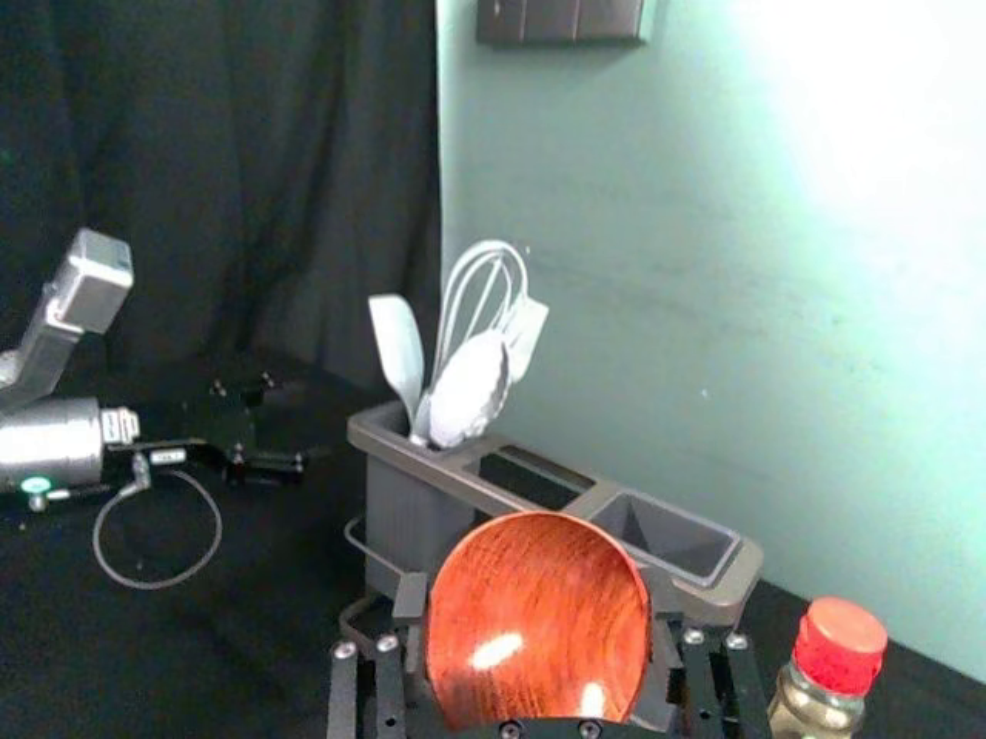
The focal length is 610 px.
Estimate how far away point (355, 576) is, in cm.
47.2
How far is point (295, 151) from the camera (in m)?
0.873
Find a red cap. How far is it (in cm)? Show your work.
Pixel: (840, 645)
Opposite edges: (820, 685), (859, 607)
Size in pixels = √((859 - 820)² + (685 - 607)²) = 87 px
Actual size ≈ 3.6 cm
Distance = focal length × actual size / size in pixels = 610 × 3.6 / 87 = 25.2 cm
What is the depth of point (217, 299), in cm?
87.2
